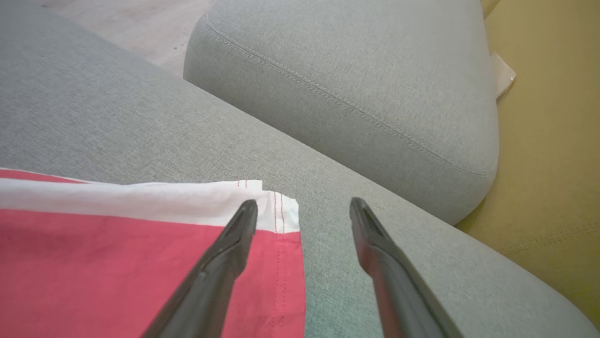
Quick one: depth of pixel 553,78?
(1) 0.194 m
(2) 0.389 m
(2)
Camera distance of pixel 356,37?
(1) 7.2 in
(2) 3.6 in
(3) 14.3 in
(3)
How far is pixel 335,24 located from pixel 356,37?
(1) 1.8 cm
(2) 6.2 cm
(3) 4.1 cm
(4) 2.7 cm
(3)
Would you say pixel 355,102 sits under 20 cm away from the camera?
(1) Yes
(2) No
(2)
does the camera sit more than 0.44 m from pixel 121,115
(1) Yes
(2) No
(2)
